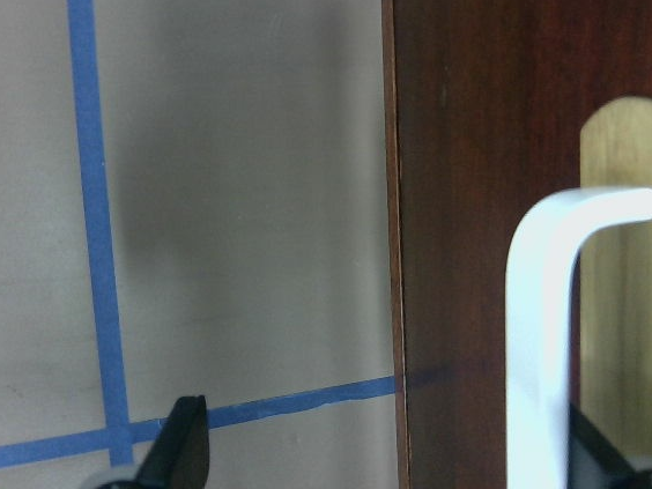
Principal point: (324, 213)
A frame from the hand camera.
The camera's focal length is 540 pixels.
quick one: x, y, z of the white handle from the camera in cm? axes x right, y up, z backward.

5.1, -2.6, -12.6

